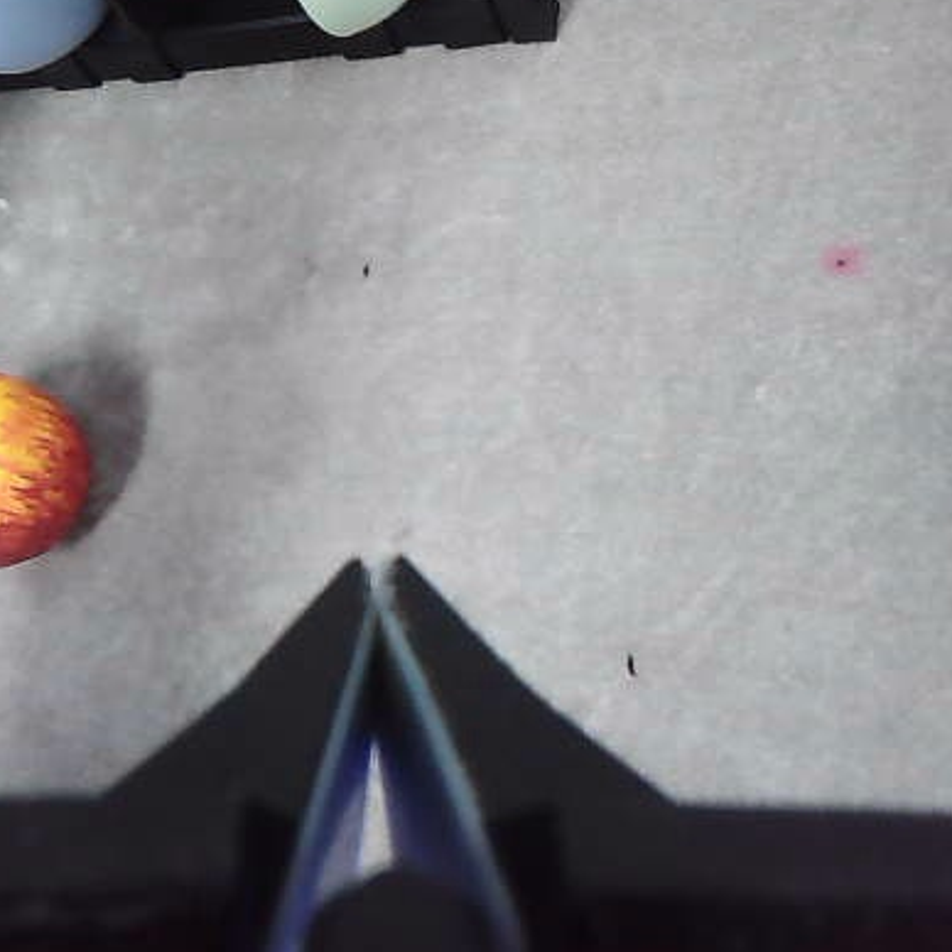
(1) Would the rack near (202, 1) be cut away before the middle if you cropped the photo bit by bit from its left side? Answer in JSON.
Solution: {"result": "yes"}
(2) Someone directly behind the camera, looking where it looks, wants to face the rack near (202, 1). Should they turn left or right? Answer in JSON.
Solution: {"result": "left"}
